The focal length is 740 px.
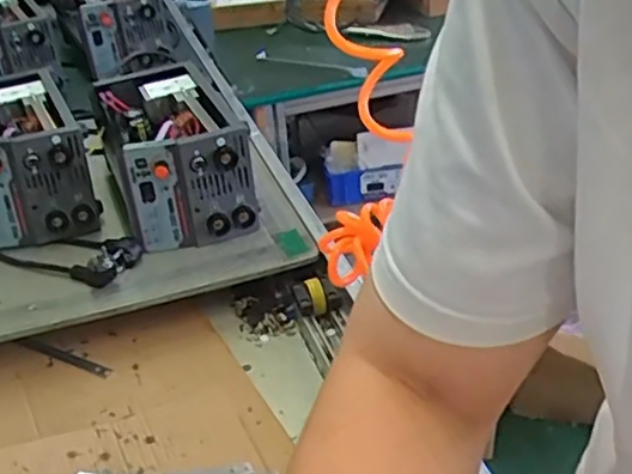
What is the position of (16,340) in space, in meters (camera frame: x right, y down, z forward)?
(-0.365, 0.126, 0.888)

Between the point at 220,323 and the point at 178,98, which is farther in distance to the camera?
the point at 178,98

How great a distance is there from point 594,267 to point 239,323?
28.49 inches

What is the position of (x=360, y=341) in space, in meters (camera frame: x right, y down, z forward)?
(0.021, 0.049, 0.350)

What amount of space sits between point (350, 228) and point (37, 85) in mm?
631

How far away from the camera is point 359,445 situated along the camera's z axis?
1.039ft

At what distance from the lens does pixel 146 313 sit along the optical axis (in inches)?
37.00

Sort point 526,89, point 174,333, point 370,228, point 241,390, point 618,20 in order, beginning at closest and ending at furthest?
point 618,20 → point 526,89 → point 370,228 → point 241,390 → point 174,333

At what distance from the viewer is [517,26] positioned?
0.239m

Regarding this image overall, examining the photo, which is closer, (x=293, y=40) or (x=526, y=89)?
(x=526, y=89)

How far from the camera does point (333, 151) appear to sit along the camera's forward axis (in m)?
1.662

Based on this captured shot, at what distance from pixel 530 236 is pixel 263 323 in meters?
0.691

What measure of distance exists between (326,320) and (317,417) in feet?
1.932

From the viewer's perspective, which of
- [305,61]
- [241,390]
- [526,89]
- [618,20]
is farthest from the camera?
[305,61]

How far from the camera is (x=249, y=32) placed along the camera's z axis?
1.645m

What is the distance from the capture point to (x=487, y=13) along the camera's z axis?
0.245 meters

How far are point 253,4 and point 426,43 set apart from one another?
45.1 cm

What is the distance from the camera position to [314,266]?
94.0cm

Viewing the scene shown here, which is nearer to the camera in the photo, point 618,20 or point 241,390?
point 618,20

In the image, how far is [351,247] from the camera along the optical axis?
0.692 metres

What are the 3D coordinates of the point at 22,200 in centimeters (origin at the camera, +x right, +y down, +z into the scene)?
(-38.5, -4.8, 95.4)

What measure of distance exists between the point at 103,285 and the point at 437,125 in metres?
0.709

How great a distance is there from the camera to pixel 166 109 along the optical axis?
3.483 ft
